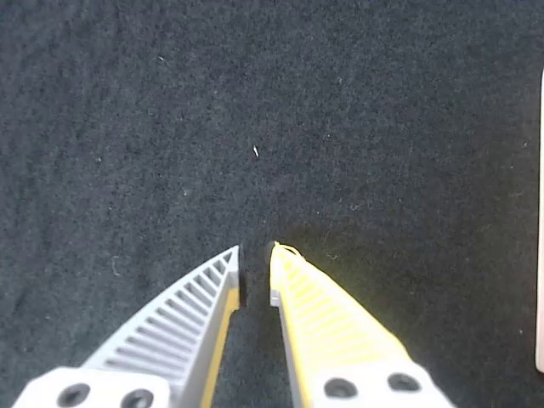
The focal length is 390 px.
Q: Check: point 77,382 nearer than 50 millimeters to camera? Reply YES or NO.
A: NO
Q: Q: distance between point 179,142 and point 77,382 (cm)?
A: 10.5 centimeters
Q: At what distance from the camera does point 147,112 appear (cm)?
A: 16.0 centimeters
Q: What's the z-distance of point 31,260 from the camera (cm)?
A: 15.4 centimeters
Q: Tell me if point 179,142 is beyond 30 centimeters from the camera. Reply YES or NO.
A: NO
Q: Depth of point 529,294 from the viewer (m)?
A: 0.151 meters
